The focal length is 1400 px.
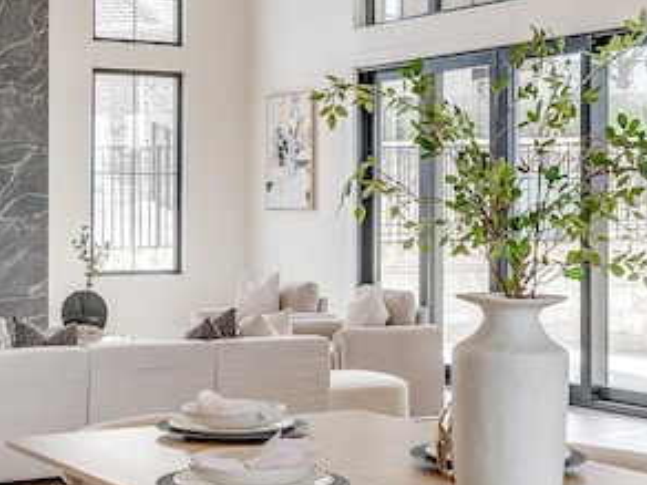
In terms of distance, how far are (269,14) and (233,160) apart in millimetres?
1311

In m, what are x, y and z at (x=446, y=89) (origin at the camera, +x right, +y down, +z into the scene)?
(0.87, -1.09, 9.97)

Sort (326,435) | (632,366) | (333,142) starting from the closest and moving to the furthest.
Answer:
1. (326,435)
2. (632,366)
3. (333,142)

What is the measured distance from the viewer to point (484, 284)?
968 cm

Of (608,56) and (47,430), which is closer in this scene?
(608,56)

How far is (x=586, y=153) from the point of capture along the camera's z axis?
6.57 feet

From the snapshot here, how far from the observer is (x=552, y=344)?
1.98 m

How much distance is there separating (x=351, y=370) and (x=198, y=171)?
15.7 feet

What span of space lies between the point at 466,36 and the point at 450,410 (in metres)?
7.75

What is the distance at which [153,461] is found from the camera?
248 cm

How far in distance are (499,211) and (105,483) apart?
0.81 m

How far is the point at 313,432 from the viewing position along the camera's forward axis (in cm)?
278

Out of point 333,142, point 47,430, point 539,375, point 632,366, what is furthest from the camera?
point 333,142

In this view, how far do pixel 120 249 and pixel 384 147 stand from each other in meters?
2.60

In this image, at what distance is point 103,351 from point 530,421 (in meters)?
4.46

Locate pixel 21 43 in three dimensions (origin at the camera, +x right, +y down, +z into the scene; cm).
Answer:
(-238, -157, 1088)

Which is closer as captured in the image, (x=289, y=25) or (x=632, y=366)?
(x=632, y=366)

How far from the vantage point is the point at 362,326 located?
837cm

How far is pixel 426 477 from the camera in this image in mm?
2359

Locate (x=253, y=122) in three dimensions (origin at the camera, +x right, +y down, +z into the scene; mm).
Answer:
(-613, -1049, 12213)

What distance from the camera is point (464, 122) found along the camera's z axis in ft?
6.75

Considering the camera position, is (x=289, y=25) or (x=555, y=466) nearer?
(x=555, y=466)

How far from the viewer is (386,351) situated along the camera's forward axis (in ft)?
27.2
